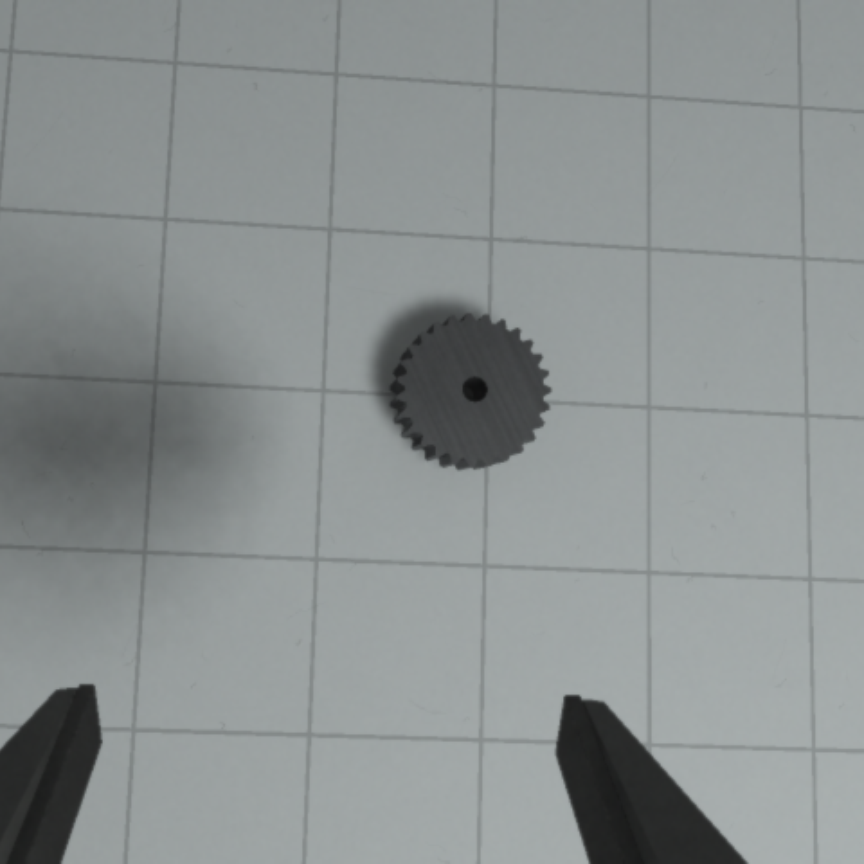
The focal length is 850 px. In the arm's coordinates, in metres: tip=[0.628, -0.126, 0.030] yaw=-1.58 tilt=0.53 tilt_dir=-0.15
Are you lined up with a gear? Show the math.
Gear: at (490, 382)
Spot straight below the gripper: (295, 623)
Offset right in the image ≈ 0.051 m
Offset up in the image ≈ 0.067 m
Image right, in the arm's axes = (cos(yaw), sin(yaw)) = (cos(-1.58), sin(-1.58)) = (-0.009, -1.000)
Image up, in the arm's axes = (-sin(yaw), cos(yaw)) = (1.000, -0.009)
Move = offset right × image right + offset up × image up = 0.051 × (-0.009, -1.000) + 0.067 × (1.000, -0.009) = (0.067, -0.052) m
Goal = tip + move = (0.628, -0.126) + (0.067, -0.052) = (0.695, -0.178) m
Distance to move = √(0.067² + (-0.052)²) = 0.085 m
Lined up (within 0.02 m)? 0.085 ≥ 0.02, so no
